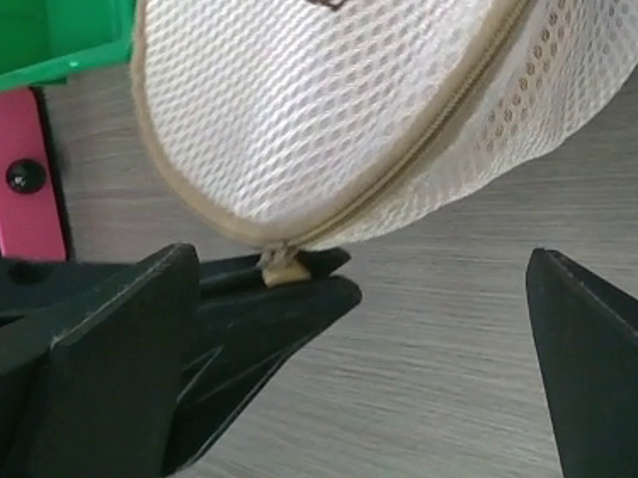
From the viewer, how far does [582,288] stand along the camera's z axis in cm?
11.4

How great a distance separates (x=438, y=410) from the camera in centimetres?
33.4

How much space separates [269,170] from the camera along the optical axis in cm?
17.9

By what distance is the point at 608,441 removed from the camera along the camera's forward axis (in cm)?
10.0

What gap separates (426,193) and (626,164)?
120 millimetres

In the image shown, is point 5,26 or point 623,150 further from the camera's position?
point 5,26

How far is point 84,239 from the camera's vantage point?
58.0 cm

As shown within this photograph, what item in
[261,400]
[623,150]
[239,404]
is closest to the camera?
[239,404]

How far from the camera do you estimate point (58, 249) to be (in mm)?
574

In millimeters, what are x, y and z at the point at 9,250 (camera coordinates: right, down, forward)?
(-244, 8, 547)

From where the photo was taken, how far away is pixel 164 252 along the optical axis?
0.14 m

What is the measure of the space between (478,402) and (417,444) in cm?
5.0

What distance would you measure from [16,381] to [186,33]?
0.15 meters

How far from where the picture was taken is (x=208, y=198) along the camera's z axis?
0.20 meters

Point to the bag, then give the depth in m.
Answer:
(387, 33), 0.155 m

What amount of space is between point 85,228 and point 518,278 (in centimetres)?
40.3

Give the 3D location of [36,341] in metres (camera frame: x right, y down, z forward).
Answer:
(-0.038, 0.014, 0.094)

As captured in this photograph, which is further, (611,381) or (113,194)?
(113,194)
